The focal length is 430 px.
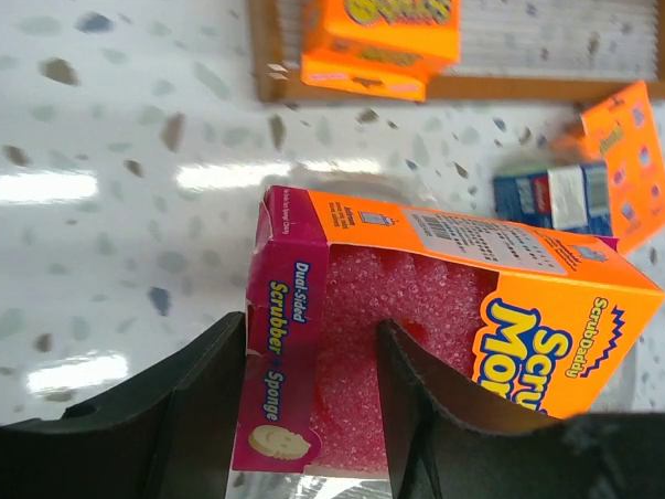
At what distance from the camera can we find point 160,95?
0.29m

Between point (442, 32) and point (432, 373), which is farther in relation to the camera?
point (442, 32)

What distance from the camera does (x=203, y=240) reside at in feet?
1.01

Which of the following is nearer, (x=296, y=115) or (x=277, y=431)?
(x=277, y=431)

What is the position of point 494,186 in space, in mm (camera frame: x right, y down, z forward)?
(153, -60, 406)

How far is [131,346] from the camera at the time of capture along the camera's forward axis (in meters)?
0.29

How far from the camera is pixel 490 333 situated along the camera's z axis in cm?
14.0

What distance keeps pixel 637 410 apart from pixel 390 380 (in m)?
0.54

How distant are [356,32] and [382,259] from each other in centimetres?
20.2

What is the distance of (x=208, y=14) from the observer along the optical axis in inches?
11.76

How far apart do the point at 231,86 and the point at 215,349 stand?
0.25m

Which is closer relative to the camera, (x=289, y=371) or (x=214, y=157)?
(x=289, y=371)

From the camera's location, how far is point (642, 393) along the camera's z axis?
524mm

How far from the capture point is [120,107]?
281 mm

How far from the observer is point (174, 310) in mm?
302

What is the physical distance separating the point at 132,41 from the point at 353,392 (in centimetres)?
26.8

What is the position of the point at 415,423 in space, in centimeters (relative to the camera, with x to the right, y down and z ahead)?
(1.5, 3.2, 8.0)

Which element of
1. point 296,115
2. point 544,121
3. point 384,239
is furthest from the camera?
point 544,121

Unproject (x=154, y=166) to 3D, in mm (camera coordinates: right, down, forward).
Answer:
(-121, -57, 291)

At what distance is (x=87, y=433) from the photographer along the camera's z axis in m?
0.05

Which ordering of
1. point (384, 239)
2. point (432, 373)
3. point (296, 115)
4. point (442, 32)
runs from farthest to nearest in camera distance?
point (296, 115)
point (442, 32)
point (384, 239)
point (432, 373)

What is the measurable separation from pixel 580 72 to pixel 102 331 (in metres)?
0.50

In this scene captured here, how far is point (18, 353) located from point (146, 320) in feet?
0.25
